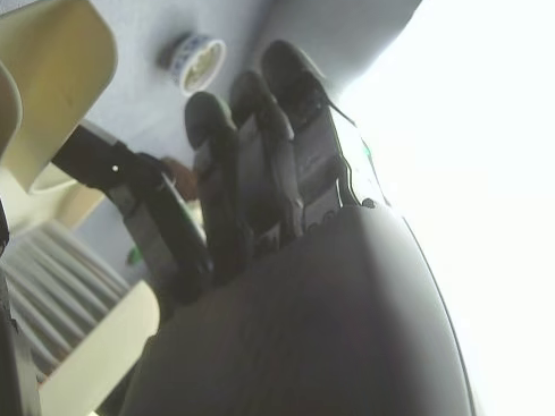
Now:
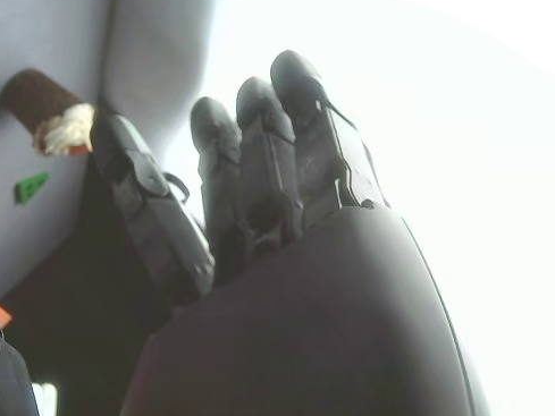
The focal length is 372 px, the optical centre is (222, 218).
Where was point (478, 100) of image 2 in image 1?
out of view
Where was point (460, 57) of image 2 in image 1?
out of view
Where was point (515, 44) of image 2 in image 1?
out of view
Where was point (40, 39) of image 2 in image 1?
[180, 132]
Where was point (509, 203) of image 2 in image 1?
out of view
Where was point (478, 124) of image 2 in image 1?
out of view
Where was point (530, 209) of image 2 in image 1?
out of view
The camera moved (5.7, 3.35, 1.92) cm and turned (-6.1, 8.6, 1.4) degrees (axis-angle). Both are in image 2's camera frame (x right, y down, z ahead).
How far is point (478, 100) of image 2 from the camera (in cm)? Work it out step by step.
Match in image 1: out of view, so can't triangulate
Estimated depth ≈ 29.9 cm
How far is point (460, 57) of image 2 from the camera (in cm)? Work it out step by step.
Match in image 1: out of view, so can't triangulate
Estimated depth ≈ 28.7 cm
